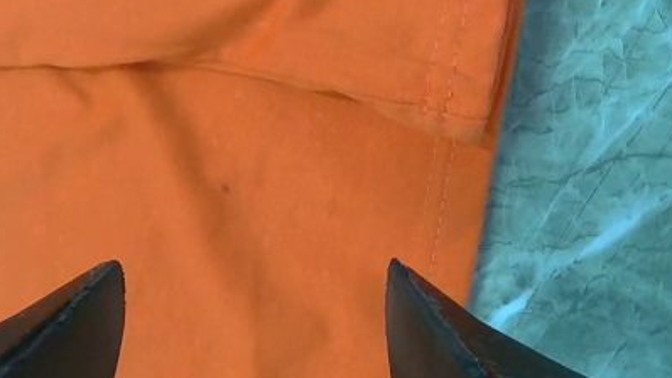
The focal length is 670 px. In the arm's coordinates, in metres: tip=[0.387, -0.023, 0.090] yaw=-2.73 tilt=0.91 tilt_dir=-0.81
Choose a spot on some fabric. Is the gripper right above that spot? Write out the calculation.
Fabric: at (211, 64)
Where the gripper would land: (356, 243)
Offset right in the picture ≈ -0.053 m
Offset up in the picture ≈ 0.062 m
Picture right, in the arm's axes = (cos(yaw), sin(yaw)) = (cos(-2.73), sin(-2.73)) = (-0.916, -0.400)
Picture up, in the arm's axes = (-sin(yaw), cos(yaw)) = (0.400, -0.916)
Move = offset right × picture right + offset up × picture up = -0.053 × (-0.916, -0.400) + 0.062 × (0.400, -0.916) = (0.073, -0.036) m
New position = tip + move = (0.387, -0.023) + (0.073, -0.036) = (0.460, -0.059) m
Distance to move = √(0.073² + (-0.036)²) = 0.081 m
Lined up (within 0.02 m)? 0.081 ≥ 0.02, so no
